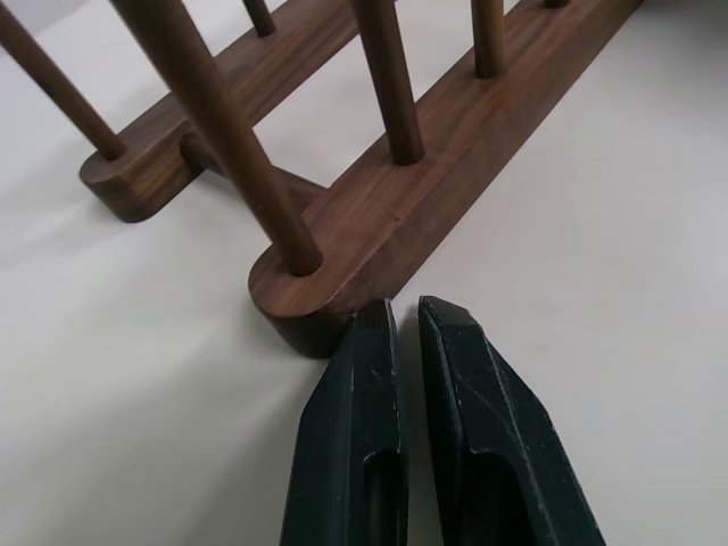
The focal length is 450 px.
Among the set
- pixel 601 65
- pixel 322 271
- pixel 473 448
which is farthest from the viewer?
pixel 601 65

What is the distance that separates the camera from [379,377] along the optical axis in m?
0.069

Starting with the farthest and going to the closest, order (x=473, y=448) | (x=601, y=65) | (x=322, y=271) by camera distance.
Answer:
1. (x=601, y=65)
2. (x=322, y=271)
3. (x=473, y=448)

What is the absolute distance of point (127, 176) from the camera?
0.509 ft

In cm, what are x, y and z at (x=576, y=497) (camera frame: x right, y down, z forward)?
(2.6, 2.8, 5.5)

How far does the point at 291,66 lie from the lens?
19.0cm

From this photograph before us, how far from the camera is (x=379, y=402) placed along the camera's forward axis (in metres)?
0.065

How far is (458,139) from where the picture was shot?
111mm

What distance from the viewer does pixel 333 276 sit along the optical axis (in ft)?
0.307

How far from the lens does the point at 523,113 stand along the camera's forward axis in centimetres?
12.4

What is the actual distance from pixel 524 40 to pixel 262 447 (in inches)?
5.13

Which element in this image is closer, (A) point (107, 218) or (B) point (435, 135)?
(B) point (435, 135)

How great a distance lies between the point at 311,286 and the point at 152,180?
0.332 ft

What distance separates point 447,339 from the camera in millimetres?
75

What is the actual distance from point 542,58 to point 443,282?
0.231 ft

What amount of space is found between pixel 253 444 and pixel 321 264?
4.1 centimetres

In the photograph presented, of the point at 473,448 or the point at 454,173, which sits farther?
the point at 454,173

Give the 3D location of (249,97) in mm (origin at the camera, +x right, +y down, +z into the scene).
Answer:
(-46, -72, 179)

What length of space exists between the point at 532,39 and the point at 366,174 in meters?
0.067

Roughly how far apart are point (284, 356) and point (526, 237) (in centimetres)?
6.6

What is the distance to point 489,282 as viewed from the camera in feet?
0.351

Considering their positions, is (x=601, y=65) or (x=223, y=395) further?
(x=601, y=65)

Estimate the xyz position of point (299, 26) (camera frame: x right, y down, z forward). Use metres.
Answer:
(-0.027, -0.106, 0.188)
